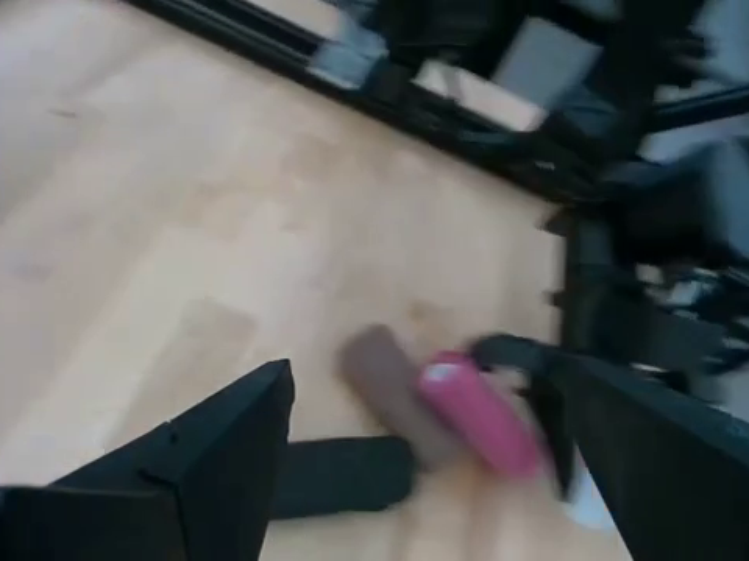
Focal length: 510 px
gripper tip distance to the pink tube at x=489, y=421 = 25 centimetres
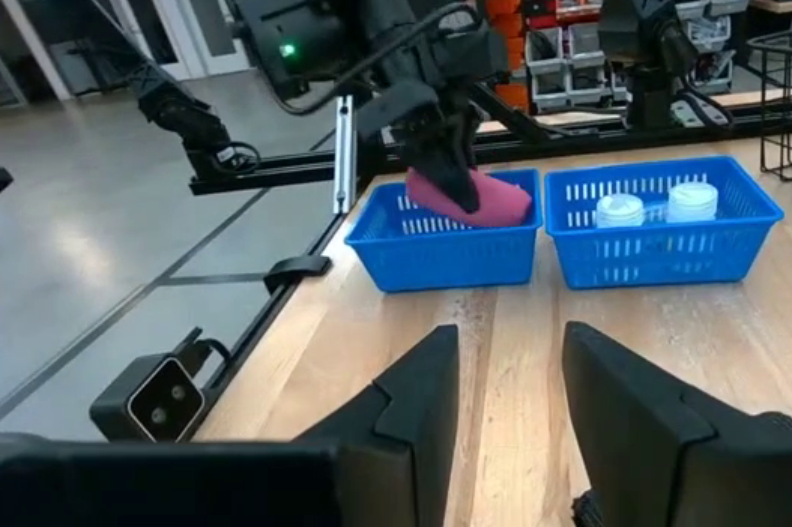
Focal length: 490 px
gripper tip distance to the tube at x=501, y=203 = 28 centimetres
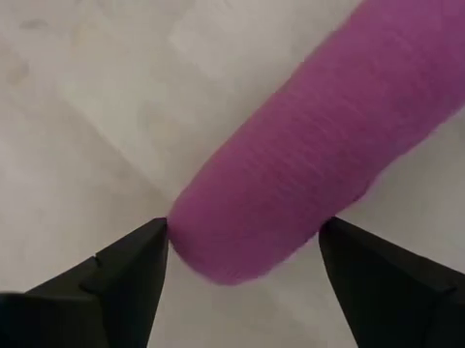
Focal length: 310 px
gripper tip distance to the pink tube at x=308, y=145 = 4 centimetres
